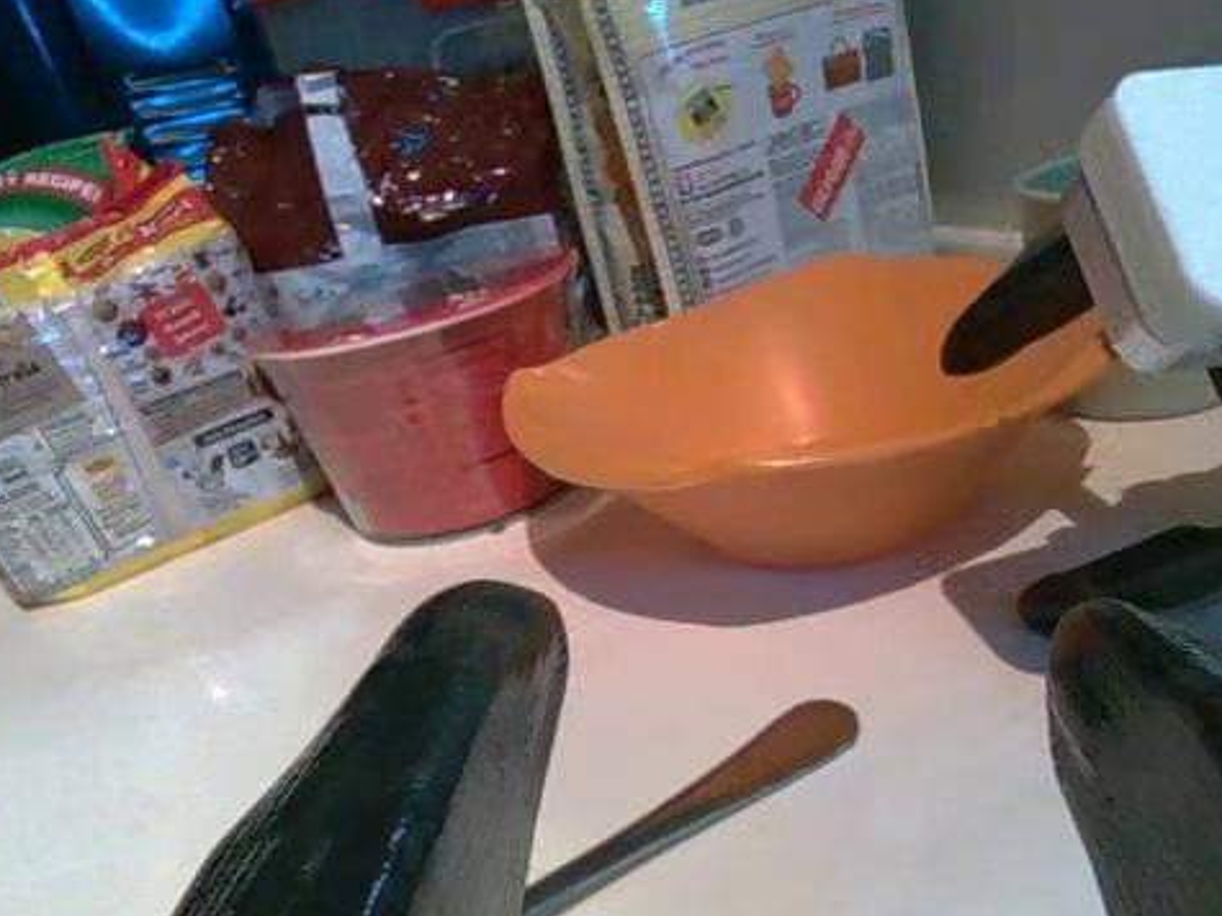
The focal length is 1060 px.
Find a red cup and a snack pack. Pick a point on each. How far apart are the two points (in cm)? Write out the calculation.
Red cup: pixel (392, 402), depth ≈ 36.6 cm
Snack pack: pixel (747, 55), depth ≈ 40.8 cm
Gap in the image plane ≈ 18.8 cm
Depth gap = 40.8 - 36.6 = 4.2 cm
Total distance = √(gap in the image plane² + depth gap²) = √(18.8² + 4.2²) = 19.3 cm
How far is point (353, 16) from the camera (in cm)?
48.6
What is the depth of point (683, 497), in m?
0.271
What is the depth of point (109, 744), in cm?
31.0
